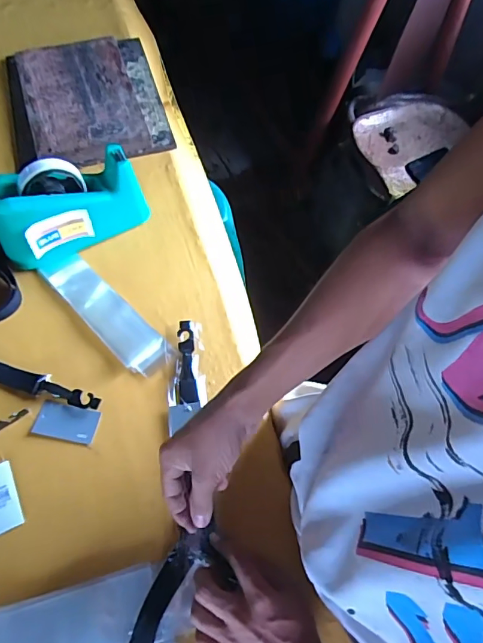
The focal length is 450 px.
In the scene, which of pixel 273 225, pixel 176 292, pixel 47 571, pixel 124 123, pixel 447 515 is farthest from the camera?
pixel 273 225

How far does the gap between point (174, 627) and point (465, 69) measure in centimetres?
178.0

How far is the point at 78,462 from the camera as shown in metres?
0.52

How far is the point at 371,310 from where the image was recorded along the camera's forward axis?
1.310 feet

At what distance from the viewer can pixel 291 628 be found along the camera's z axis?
41.6 centimetres

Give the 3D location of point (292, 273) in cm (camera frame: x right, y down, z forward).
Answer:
(19.3, -18.4, 170.5)

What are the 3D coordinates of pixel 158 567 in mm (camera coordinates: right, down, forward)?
(-86, 255, 467)

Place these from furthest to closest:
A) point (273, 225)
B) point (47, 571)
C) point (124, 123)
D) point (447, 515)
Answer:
point (273, 225), point (124, 123), point (47, 571), point (447, 515)

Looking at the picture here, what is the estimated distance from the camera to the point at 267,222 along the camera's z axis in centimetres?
166.5

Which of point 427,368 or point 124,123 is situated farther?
point 124,123

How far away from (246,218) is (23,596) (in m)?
1.42

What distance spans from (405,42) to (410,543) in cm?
130.4

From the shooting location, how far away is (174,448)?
1.361 feet

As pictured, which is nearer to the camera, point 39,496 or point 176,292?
point 39,496

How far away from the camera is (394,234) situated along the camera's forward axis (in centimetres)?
38.8

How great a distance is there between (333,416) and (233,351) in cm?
21.3

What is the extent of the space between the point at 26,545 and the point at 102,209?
416mm

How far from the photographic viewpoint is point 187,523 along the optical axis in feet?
1.43

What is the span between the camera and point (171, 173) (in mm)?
721

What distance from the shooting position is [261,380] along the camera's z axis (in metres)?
0.40

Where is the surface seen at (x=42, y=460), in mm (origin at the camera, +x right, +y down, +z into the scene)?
(-229, 160, 517)

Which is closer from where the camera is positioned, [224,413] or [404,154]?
[224,413]

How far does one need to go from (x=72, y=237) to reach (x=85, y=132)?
0.21m
